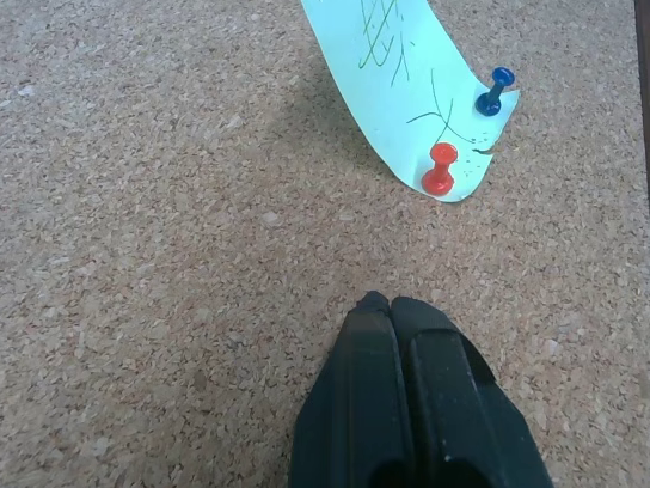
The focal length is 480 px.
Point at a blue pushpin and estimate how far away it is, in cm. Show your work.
Position in the image: (492, 92)
Opposite edges: (483, 114), (506, 69)
Apparent size = sqrt((506 - 483)**2 + (114 - 69)**2) = 51 px
True size ~ 1.4 cm
Distance = focal length * true size / apparent size = 480 * 1.4 / 51 = 13.2 cm
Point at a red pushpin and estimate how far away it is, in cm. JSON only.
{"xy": [440, 170], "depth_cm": 12.2}
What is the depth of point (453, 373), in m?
0.069
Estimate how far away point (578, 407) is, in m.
0.099
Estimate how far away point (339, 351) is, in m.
0.080
